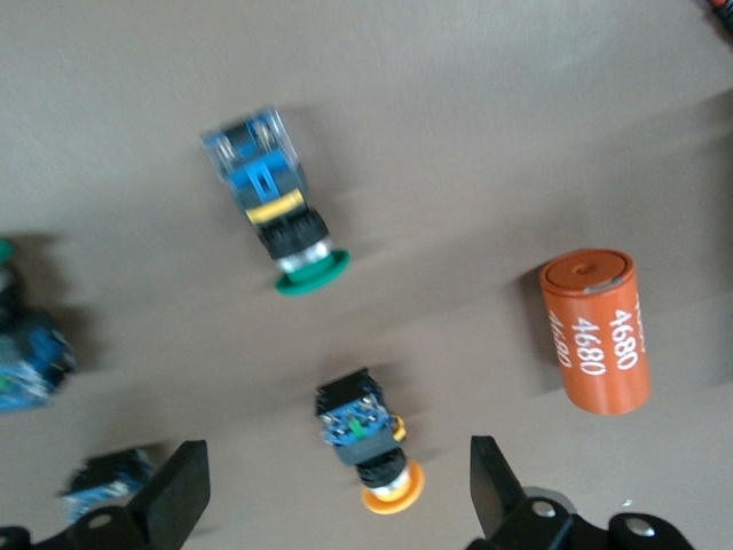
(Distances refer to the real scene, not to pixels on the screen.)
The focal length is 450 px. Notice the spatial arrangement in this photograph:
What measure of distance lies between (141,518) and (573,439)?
27.1 cm

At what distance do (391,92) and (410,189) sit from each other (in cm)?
4.6

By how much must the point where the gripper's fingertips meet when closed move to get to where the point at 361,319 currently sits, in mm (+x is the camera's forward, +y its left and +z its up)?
(80, -6, 41)

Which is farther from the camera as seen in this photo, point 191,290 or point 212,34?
point 191,290

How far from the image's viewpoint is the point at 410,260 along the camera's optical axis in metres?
0.235

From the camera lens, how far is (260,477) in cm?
27.5

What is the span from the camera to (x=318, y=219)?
0.201m

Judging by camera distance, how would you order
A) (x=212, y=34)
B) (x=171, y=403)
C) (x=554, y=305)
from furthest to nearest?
(x=171, y=403) > (x=554, y=305) > (x=212, y=34)

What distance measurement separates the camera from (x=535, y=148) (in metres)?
0.221

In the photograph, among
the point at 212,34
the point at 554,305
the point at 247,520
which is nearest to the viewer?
the point at 212,34

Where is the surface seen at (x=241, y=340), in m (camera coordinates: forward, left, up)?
(0.240, 0.070, -0.033)

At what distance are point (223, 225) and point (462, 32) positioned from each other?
0.467 feet

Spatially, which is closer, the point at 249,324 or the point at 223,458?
the point at 249,324

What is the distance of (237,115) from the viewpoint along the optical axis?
0.658ft

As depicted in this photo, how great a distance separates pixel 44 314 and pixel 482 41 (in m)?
0.247

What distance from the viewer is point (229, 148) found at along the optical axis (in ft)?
0.584

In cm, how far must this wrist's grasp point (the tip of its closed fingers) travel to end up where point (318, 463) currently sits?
12.6

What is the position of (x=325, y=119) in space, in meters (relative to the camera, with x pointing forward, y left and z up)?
(0.206, 0.021, 0.074)

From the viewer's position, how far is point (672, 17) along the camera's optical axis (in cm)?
20.6

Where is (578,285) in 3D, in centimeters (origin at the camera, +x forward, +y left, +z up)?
(21.7, -10.2, -0.3)

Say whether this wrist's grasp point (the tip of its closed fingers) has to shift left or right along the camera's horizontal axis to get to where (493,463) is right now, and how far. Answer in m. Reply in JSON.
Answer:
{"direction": "right", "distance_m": 0.046}

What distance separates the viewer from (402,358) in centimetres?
25.7

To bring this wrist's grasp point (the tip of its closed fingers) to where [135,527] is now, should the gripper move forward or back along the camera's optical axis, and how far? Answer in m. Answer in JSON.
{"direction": "back", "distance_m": 0.063}

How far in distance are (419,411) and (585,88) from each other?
19.8 centimetres

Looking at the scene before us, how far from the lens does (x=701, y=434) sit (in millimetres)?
308

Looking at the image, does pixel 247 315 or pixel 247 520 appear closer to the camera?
pixel 247 315

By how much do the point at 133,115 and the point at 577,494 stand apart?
0.359 m
